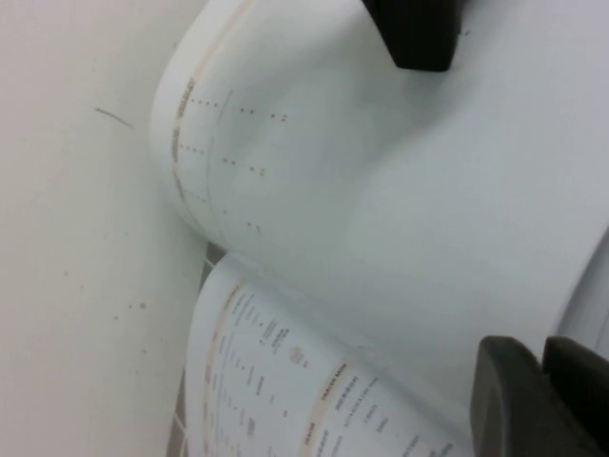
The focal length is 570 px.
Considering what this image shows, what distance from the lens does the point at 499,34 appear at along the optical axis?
0.614 ft

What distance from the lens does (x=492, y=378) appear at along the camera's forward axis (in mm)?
98

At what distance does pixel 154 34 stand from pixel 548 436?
37.2cm

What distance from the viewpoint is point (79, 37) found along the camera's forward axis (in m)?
0.358

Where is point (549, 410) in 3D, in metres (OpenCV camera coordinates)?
(0.036, 0.025, 0.083)

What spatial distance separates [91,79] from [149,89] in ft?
0.131

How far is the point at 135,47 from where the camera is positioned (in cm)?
38.1

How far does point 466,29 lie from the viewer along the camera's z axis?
197 millimetres

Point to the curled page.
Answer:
(381, 190)

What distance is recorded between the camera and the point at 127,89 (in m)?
0.389

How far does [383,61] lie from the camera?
0.731ft

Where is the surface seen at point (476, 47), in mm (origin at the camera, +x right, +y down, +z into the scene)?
(59, -64, 195)

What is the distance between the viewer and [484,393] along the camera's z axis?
104 millimetres

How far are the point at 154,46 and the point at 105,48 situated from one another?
3.4 cm

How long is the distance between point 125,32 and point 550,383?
0.356 m
